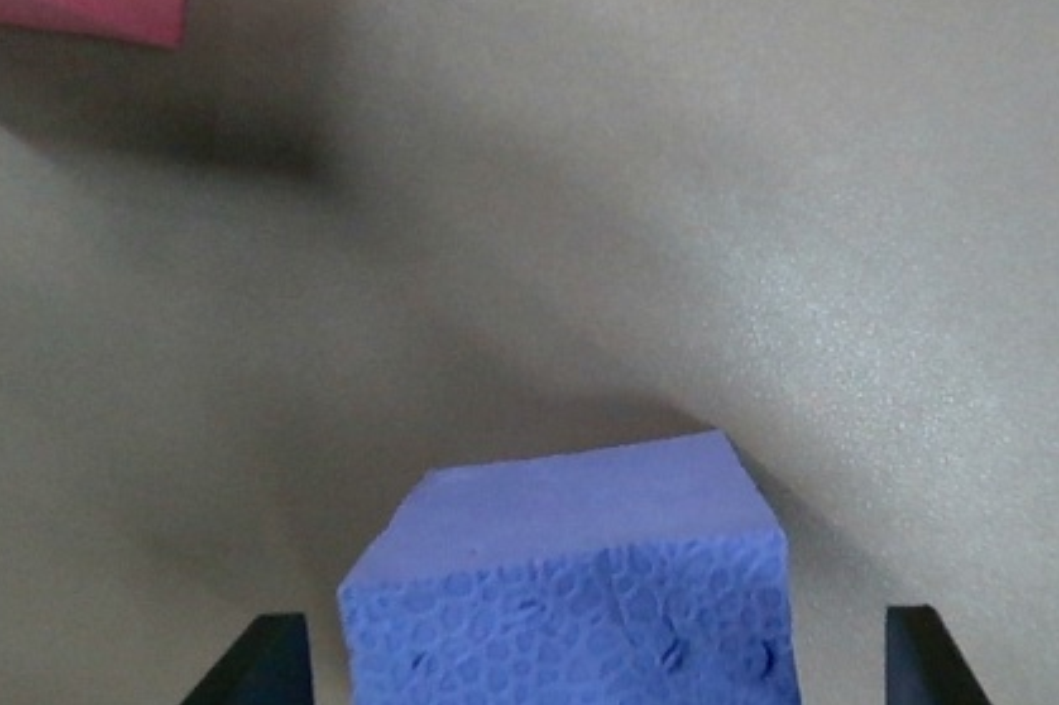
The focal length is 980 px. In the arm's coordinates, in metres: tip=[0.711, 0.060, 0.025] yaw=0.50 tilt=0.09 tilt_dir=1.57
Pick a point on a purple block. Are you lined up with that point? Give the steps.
Purple block: pixel (567, 625)
Where the gripper would land: (600, 624)
Gap right in the picture ≈ -0.004 m
Gap up in the picture ≈ 0.014 m
Picture right, in the arm's axes = (cos(yaw), sin(yaw)) = (cos(0.50), sin(0.50)) = (0.878, 0.479)
Picture up, in the arm's axes = (-sin(yaw), cos(yaw)) = (-0.479, 0.878)
Move = gap right × picture right + gap up × picture up = -0.004 × (0.878, 0.479) + 0.014 × (-0.479, 0.878) = (-0.010, 0.010) m
Target = tip + move = (0.711, 0.060) + (-0.010, 0.010) = (0.701, 0.070) m
Distance to move = √((-0.010)² + 0.010²) = 0.014 m
Lined up (within 0.02 m)? 0.014 < 0.02, so yes
